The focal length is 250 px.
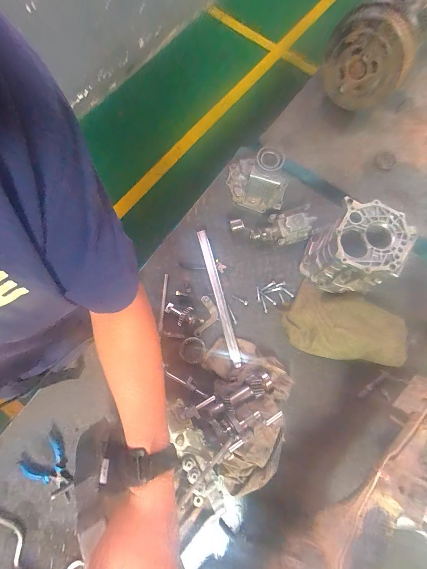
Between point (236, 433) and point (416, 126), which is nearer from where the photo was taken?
point (236, 433)

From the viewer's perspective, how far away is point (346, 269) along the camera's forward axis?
609mm

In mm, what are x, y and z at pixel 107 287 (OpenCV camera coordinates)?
(-129, 4, 306)

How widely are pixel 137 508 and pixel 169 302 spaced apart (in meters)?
0.472

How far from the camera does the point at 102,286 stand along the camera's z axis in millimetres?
300

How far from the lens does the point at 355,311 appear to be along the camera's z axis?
63.5cm

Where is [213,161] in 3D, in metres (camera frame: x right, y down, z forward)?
(0.001, -0.678, 1.376)

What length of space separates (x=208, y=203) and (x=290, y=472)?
0.781 m

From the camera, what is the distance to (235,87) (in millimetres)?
1525

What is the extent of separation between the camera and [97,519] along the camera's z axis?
34.0 centimetres

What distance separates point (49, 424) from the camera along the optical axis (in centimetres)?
62.2

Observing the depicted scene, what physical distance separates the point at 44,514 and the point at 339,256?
91.9cm

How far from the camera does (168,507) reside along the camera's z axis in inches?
10.98

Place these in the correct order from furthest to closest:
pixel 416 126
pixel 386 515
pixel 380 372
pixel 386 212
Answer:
pixel 416 126, pixel 380 372, pixel 386 212, pixel 386 515

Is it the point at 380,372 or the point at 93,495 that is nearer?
the point at 93,495

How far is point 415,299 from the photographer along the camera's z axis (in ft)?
2.188

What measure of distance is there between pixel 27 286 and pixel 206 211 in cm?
61.5

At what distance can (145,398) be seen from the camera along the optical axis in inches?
12.17

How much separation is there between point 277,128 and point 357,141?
26.0cm

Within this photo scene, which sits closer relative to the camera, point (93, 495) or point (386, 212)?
point (93, 495)

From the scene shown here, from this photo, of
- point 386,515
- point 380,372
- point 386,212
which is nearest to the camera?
point 386,515

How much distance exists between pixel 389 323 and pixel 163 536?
2.067 feet

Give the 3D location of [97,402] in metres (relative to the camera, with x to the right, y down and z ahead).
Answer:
(-0.305, 0.310, 0.658)
